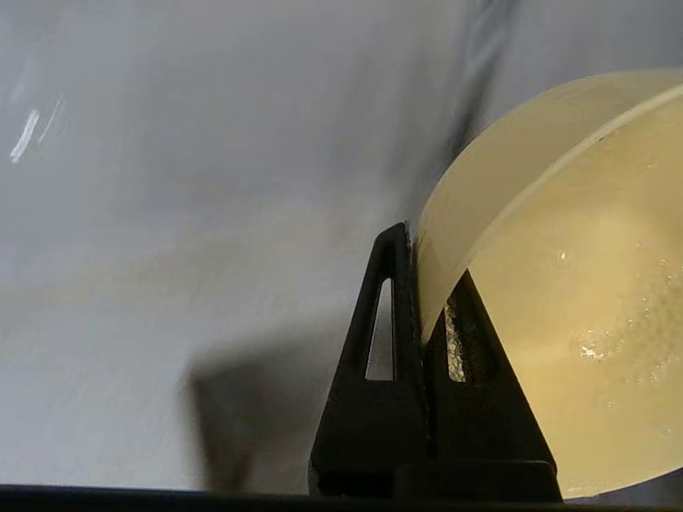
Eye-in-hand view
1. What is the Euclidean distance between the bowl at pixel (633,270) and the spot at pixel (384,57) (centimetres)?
roughly 34.6 centimetres
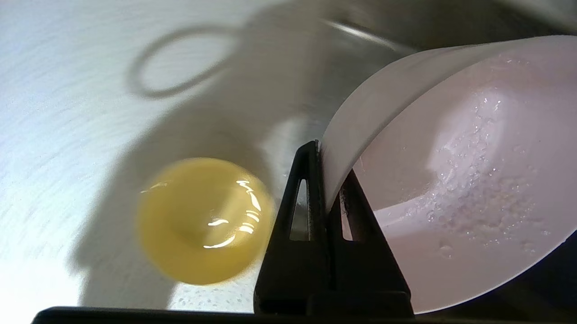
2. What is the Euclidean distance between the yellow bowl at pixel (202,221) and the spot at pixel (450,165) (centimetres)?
roughly 23.7 centimetres
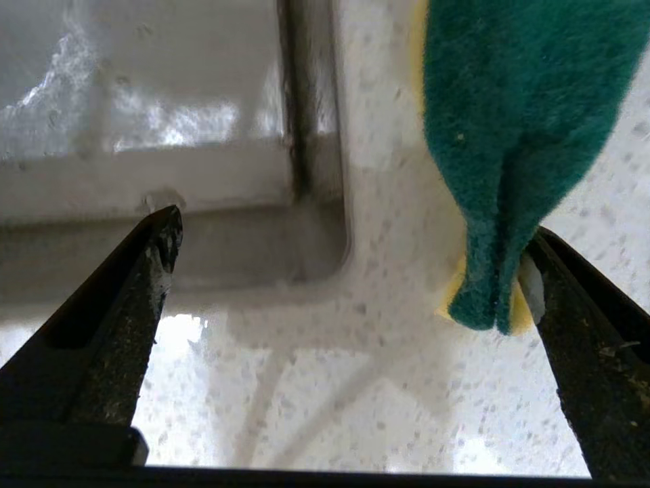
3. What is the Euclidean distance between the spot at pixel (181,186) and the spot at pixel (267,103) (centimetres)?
roughly 9.3 centimetres
